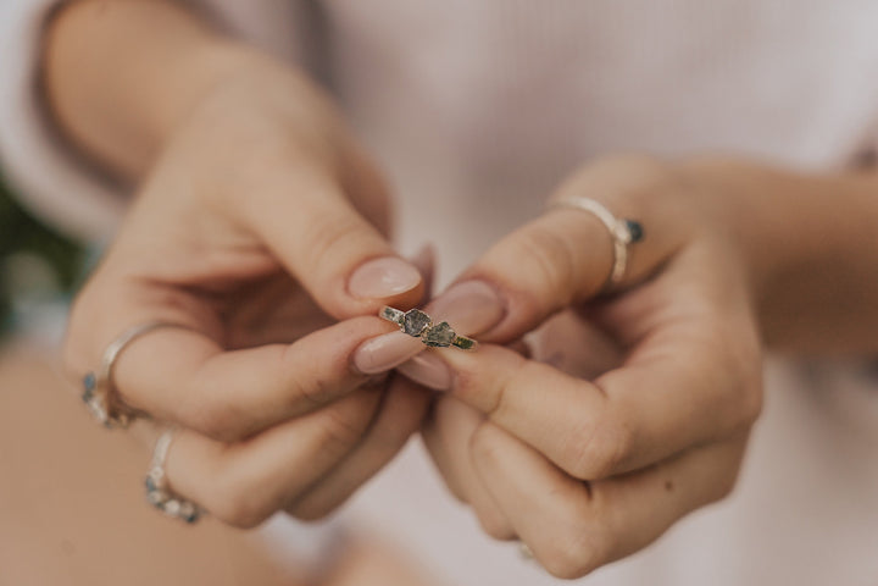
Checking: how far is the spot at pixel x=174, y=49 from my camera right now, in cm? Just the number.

26.7

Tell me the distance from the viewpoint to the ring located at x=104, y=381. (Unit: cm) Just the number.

20.6

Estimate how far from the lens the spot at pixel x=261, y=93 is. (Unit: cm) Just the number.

23.4

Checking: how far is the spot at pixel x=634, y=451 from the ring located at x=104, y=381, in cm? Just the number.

9.6

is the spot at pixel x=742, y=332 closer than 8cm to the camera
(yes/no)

no

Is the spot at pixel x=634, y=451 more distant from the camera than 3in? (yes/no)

yes

